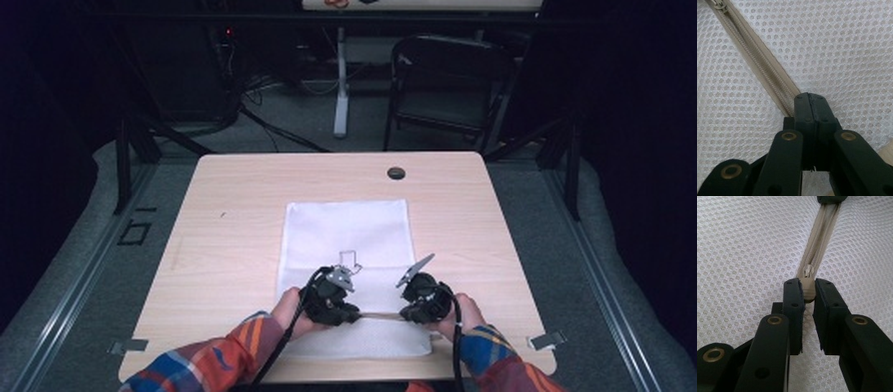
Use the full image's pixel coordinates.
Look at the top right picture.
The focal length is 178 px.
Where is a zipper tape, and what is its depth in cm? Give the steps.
Pixel: (777, 87)
Edges: (746, 60), (765, 45)
Apparent size = sqrt((765 - 746)**2 + (60 - 45)**2) = 24 px
True size ~ 1.7 cm
Distance = focal length * true size / apparent size = 178 * 1.7 / 24 = 12.6 cm
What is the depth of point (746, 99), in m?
0.117
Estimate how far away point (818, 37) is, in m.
0.117
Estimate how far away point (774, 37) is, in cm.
11.9
